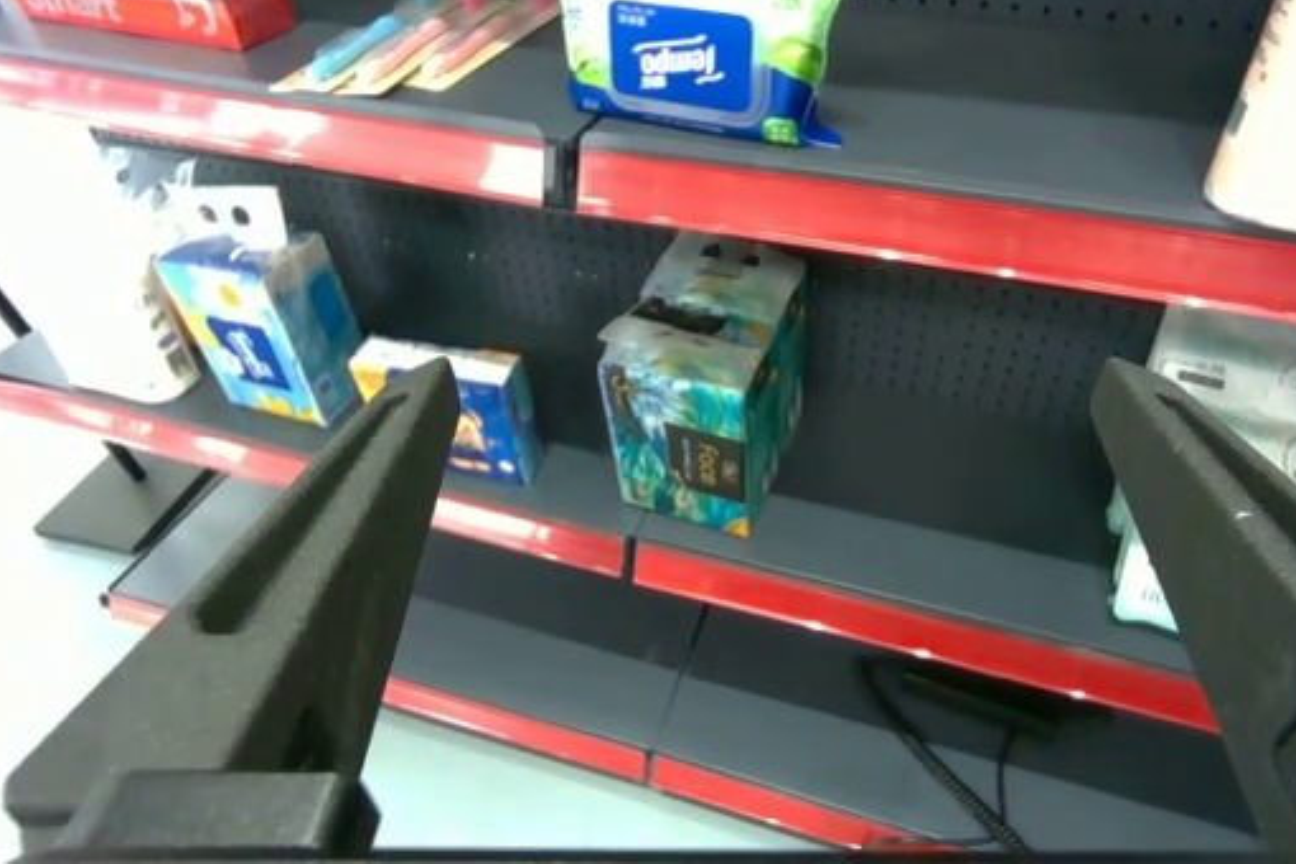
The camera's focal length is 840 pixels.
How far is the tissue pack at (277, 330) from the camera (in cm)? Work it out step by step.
True span: about 18.8 cm
Edge pixels: (232, 239), (324, 423)
Span in the image = sqrt((324 - 232)^2 + (423 - 239)^2) = 206 px
Distance = focal length * true span / span in the image = 840 * 18.8 / 206 = 76.7 cm
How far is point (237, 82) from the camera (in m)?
0.561
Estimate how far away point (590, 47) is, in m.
0.509
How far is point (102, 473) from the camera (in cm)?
132.1
